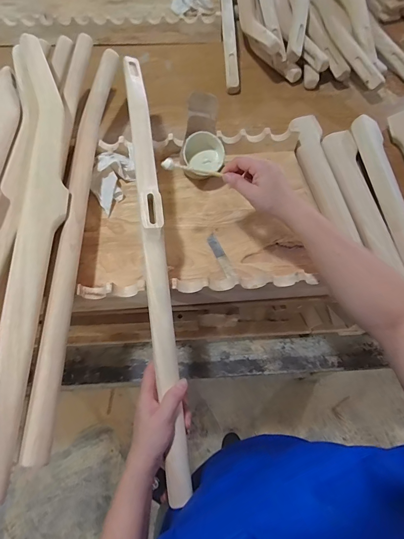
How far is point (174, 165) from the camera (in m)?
0.461
